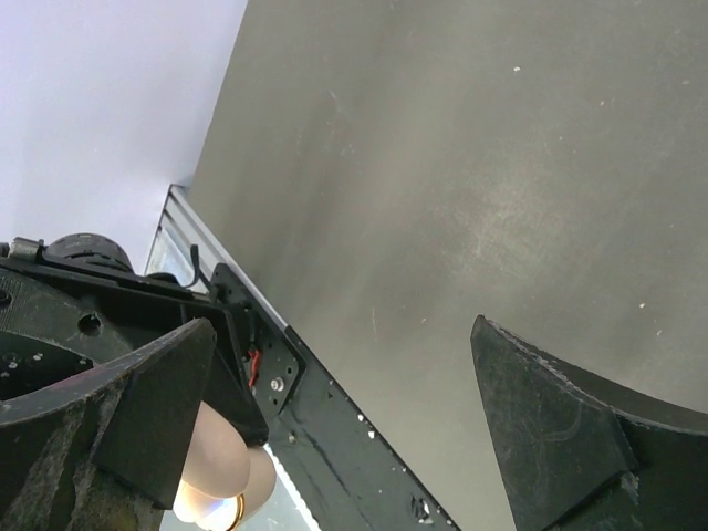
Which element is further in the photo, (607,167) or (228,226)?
(228,226)

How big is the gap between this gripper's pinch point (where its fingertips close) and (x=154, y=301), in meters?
0.100

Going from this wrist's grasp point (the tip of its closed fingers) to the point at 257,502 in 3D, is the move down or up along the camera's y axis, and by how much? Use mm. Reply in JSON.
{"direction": "down", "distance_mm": 60}

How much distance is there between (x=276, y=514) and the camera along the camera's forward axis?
0.435 meters

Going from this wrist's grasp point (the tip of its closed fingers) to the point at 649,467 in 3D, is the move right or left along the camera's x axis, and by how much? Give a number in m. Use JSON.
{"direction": "right", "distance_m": 0.047}

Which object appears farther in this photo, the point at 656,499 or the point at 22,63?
the point at 22,63

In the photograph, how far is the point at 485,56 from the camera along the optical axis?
0.303m

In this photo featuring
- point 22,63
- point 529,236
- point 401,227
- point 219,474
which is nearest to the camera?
point 219,474

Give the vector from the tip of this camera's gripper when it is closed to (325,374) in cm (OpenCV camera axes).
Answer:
(-2.2, 7.7, 25.1)

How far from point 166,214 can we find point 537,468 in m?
0.673

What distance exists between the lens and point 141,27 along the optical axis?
52.8 cm

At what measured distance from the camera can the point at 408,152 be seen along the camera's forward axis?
0.347m

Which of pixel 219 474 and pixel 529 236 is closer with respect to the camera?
pixel 219 474

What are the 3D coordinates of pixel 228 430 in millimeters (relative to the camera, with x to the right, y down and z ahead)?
(-41, 52, 140)

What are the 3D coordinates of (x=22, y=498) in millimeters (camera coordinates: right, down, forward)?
(-48, 33, 62)

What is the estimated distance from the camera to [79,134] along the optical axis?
1.806 feet

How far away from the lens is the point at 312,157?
0.432 metres

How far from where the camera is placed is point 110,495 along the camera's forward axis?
0.277ft

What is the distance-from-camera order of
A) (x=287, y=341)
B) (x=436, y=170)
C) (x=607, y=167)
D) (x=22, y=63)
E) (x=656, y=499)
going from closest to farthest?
(x=656, y=499), (x=607, y=167), (x=436, y=170), (x=287, y=341), (x=22, y=63)

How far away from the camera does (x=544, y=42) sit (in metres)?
0.273

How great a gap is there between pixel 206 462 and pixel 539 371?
0.323 ft

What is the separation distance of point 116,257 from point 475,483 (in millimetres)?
273

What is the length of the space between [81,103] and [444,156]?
1.556ft

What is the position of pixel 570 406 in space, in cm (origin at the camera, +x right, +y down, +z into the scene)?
(4.3, 2.7, 8.5)

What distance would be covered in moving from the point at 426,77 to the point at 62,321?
11.61 inches

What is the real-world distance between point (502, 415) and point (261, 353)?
36.9 cm

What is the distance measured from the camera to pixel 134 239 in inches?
26.41
